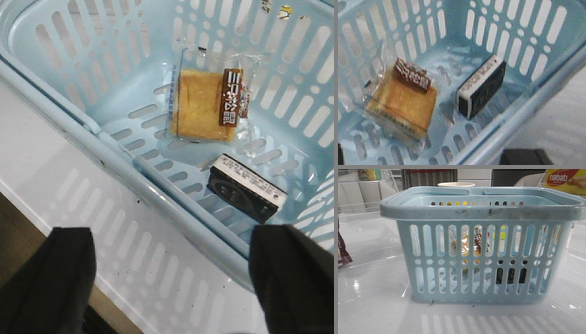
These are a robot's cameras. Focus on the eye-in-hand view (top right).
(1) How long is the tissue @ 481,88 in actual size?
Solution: 8.6 cm
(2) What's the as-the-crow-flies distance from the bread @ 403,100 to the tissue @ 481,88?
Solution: 9.5 cm
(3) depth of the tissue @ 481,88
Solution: 45.1 cm
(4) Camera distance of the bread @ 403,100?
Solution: 44.3 cm
